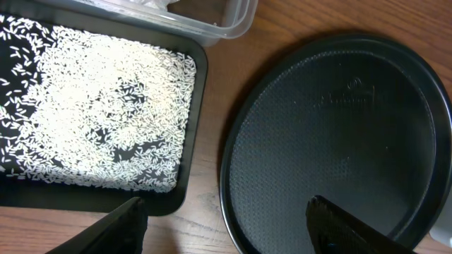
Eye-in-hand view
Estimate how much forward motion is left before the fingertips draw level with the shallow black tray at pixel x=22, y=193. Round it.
about 11 cm

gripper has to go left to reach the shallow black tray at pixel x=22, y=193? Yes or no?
yes

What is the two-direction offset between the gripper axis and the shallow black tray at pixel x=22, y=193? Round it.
21 cm left, 9 cm down

